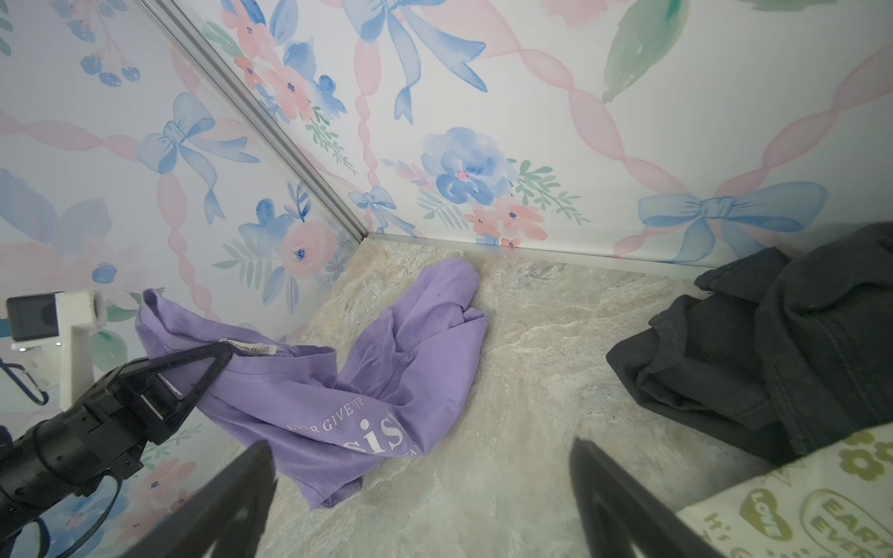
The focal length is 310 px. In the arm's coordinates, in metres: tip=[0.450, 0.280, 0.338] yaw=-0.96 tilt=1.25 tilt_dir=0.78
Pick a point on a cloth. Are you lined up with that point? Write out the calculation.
Cloth: at (410, 348)
Spot straight below the gripper: (572, 543)
Gap right in the image ≈ -0.168 m
Gap up in the image ≈ 0.236 m
Image right, in the arm's axes = (cos(yaw), sin(yaw)) = (cos(-0.96), sin(-0.96)) = (0.574, -0.819)
Image up, in the arm's axes = (-sin(yaw), cos(yaw)) = (0.819, 0.574)
Move = gap right · image right + gap up · image up = -0.168 · (0.574, -0.819) + 0.236 · (0.819, 0.574) = (0.097, 0.273) m
Target = tip + move = (0.450, 0.280) + (0.097, 0.273) = (0.547, 0.553) m
Distance to move = √(0.097² + 0.273²) = 0.290 m
Lined up (within 0.02 m)? 0.290 ≥ 0.02, so no
